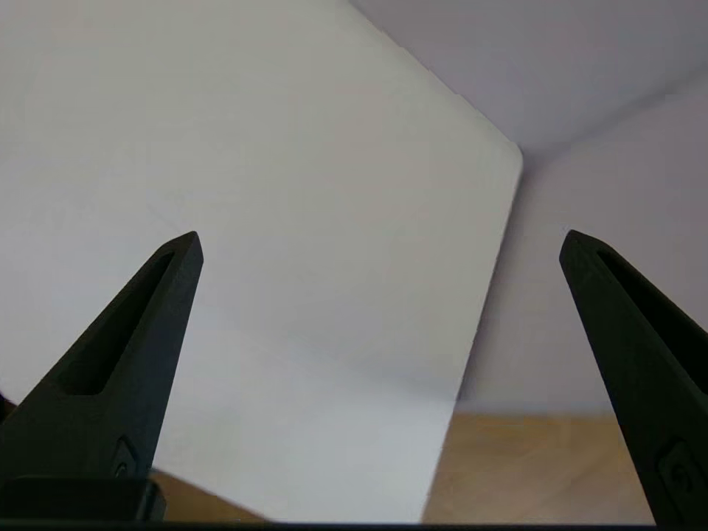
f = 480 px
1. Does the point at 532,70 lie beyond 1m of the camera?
No.
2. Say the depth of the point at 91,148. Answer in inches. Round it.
Looks like 18in.
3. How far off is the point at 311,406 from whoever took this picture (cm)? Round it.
48cm.
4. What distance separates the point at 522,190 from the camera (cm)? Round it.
It's about 68cm away.
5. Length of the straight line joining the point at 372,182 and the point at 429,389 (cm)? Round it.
Estimated: 26cm.
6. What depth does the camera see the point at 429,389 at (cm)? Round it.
55cm, roughly.
